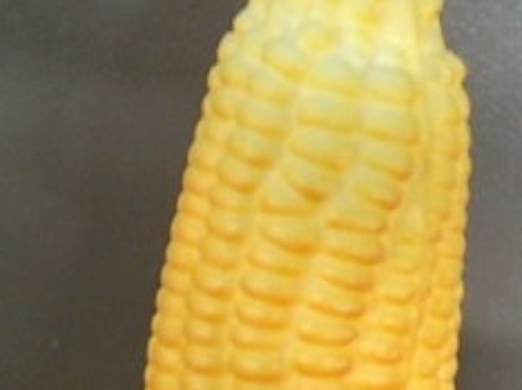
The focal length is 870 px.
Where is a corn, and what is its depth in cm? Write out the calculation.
Position in the image: (302, 368)
Opposite edges: (170, 236), (459, 265)
Span in the image = sqrt((459 - 170)**2 + (265 - 236)**2) = 290 px
True span ~ 4.3 cm
Distance = focal length * true span / span in the image = 870 * 4.3 / 290 = 12.9 cm
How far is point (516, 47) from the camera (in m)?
0.152
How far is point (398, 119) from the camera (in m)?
0.118
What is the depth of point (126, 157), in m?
0.158
